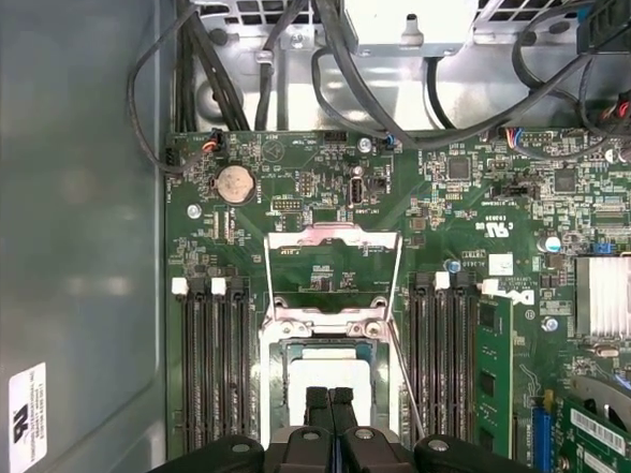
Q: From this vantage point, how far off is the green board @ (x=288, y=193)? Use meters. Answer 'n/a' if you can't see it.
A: 0.235
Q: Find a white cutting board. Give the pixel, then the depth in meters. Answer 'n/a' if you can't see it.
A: n/a
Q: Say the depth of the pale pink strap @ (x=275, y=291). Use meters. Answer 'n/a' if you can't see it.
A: n/a
